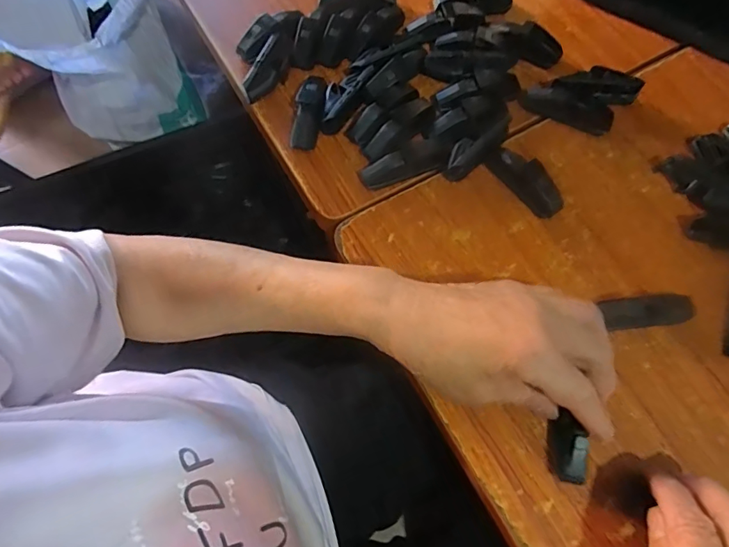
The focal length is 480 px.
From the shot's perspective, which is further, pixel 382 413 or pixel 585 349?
pixel 382 413

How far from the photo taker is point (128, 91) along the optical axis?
24.45 inches

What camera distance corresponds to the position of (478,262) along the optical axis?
0.361 meters

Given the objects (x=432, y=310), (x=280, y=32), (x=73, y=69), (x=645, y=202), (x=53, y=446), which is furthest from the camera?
(x=73, y=69)

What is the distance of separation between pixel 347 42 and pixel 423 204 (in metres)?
0.171

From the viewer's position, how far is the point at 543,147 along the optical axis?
401 mm

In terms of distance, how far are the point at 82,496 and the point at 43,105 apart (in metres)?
1.258

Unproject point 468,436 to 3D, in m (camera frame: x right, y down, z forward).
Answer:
(0.068, 0.107, 0.314)

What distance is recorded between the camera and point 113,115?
0.676 metres

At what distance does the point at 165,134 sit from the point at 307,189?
1.570 ft

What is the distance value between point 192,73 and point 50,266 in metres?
0.689

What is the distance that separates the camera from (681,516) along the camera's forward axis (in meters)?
0.255

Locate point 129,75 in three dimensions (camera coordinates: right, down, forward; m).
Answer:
(-0.288, -0.242, 0.583)

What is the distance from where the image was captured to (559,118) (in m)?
0.409

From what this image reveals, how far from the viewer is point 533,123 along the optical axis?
16.19 inches

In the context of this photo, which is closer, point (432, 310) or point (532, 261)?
point (432, 310)

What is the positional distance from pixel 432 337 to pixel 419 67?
0.860 feet

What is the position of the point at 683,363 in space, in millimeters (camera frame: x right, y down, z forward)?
(223, 63, 333)

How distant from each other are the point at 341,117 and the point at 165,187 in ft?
1.689

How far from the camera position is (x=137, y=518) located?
8.41 inches

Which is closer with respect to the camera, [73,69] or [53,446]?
[53,446]

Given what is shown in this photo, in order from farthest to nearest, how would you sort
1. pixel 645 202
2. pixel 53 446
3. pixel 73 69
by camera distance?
pixel 73 69
pixel 645 202
pixel 53 446

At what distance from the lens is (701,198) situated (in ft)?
1.217
